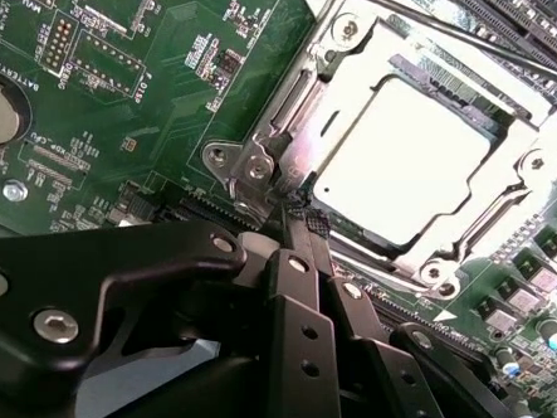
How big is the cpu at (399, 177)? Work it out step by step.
Actual size ~ 4.2 cm
Opposite edges: (365, 228), (446, 107)
Size in the image = sqrt((446 - 365)**2 + (228 - 107)**2) = 146 px
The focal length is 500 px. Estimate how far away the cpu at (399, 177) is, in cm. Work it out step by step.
Distance from the camera = focal length * actual size / size in the image = 500 * 4.2 / 146 = 14.4 cm
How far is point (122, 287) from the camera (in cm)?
8.7
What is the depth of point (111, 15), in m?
0.137
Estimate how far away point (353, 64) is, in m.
0.134
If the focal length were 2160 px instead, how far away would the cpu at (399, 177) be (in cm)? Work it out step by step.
Distance from the camera = focal length * actual size / size in the image = 2160 * 4.2 / 146 = 62.1 cm
